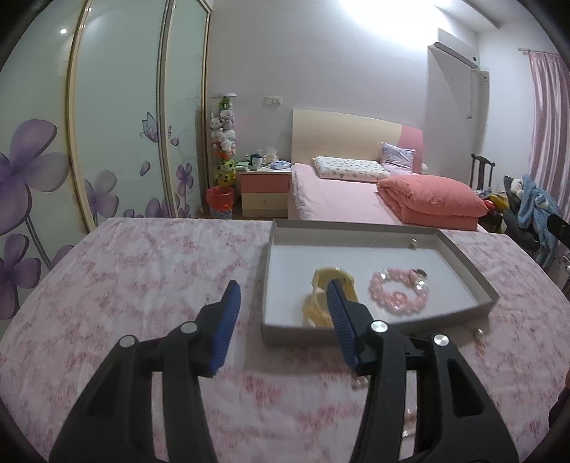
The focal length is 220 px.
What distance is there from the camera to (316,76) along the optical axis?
5.732 ft

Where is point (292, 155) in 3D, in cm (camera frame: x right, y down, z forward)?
(8.2, -76.1, 207.1)

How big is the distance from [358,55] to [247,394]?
101.25 inches

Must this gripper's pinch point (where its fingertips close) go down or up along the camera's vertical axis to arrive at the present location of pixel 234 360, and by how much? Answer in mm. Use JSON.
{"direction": "down", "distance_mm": 86}

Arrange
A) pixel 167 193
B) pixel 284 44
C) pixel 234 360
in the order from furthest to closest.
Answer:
pixel 284 44
pixel 167 193
pixel 234 360

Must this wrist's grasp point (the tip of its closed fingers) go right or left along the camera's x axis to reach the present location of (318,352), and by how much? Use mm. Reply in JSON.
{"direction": "right", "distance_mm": 34}

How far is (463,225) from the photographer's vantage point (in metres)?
1.084

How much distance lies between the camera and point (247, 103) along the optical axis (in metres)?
1.872

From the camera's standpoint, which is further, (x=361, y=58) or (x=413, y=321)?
(x=361, y=58)

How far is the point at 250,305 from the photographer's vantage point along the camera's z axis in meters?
0.241

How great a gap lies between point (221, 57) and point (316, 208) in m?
1.838

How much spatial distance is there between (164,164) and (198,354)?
154.8cm

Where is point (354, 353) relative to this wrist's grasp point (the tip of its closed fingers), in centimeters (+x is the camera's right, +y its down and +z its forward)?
(2.6, 0.9, -6.3)

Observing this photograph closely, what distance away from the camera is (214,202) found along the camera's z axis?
6.139 feet

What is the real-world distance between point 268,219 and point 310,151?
0.795 meters

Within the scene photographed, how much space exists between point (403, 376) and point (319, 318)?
0.160 metres

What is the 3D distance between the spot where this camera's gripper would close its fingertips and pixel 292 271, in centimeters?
16.8

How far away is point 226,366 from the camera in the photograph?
0.560 ft

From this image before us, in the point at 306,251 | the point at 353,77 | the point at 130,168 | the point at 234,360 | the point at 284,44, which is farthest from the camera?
the point at 353,77

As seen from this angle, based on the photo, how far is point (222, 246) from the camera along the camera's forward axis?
34.6 centimetres

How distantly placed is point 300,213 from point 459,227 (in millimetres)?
1067

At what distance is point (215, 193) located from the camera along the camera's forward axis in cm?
196.3

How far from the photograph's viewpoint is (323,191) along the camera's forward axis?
1495 mm

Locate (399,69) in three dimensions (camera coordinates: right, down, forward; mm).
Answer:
(1262, -1776, 1643)

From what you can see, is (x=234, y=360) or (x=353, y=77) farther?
(x=353, y=77)

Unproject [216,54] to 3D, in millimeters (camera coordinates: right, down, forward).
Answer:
(-689, -1797, 1586)

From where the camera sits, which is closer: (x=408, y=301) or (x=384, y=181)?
(x=408, y=301)
